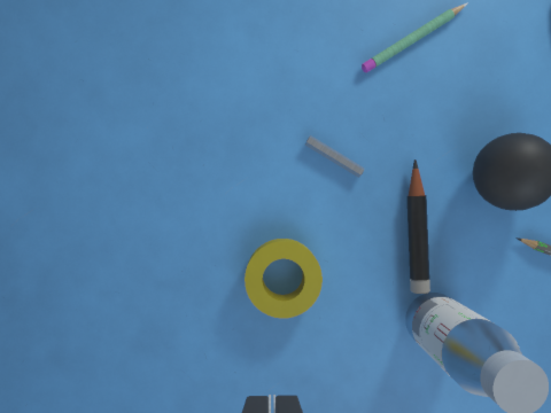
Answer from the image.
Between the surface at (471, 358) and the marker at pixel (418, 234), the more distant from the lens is the marker at pixel (418, 234).
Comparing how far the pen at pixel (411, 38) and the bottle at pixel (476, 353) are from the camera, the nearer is the bottle.
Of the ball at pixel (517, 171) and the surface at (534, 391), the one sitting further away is the ball at pixel (517, 171).
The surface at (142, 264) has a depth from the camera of 32.4 cm.
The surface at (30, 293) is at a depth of 32.3 cm.
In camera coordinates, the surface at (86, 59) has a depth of 31.7 cm.
